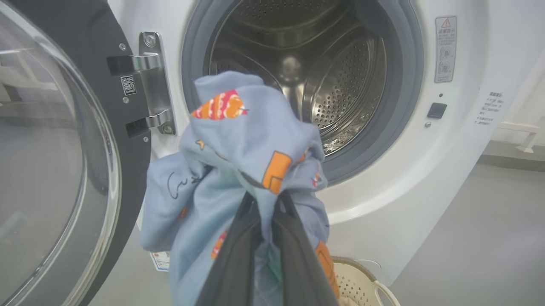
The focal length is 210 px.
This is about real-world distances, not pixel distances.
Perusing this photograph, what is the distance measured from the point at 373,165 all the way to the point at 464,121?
137 mm

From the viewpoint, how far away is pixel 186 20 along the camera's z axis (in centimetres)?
25.5

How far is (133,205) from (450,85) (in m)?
0.465

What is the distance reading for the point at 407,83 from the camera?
0.915 ft

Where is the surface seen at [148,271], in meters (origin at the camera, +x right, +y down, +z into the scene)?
(-0.313, 0.276, 0.519)

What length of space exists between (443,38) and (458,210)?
0.850 m

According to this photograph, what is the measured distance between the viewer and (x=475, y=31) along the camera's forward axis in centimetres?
23.8

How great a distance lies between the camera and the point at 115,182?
24.7 centimetres

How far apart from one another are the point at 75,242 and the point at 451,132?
49.9 centimetres

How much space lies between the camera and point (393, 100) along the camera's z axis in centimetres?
30.0

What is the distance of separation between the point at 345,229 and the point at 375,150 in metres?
0.165

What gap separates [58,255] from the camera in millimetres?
197

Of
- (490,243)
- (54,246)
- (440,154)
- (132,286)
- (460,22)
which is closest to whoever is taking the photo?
(54,246)

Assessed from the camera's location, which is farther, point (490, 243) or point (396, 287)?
point (490, 243)

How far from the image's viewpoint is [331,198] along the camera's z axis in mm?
388

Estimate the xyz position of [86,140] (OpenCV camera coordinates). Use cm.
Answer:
(-19.5, -2.4, 21.3)

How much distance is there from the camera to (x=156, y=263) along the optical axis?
494 millimetres

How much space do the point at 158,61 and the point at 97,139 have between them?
12.7 cm

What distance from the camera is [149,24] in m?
0.258

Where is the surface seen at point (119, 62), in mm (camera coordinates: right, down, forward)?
(-170, -112, 226)

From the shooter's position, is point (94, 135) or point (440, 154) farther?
point (440, 154)

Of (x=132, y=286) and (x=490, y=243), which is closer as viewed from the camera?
(x=132, y=286)

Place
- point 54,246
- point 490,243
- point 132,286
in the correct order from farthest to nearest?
point 490,243 → point 132,286 → point 54,246
